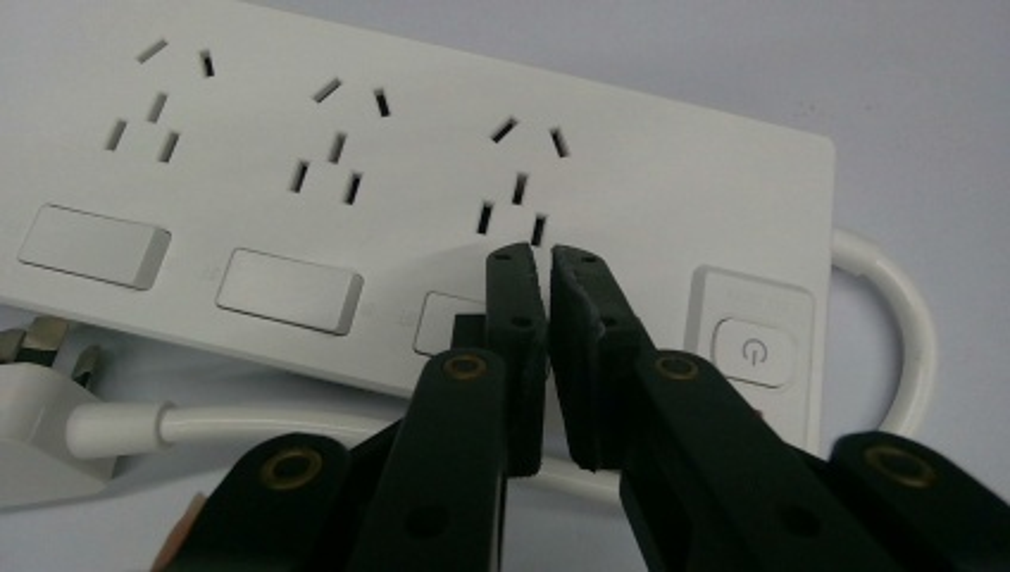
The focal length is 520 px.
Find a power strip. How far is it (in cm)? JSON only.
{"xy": [275, 168], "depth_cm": 12.0}
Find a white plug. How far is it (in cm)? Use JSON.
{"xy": [44, 475], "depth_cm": 10.6}
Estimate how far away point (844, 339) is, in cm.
14.3
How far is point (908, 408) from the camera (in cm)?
13.3
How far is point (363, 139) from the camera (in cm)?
12.3
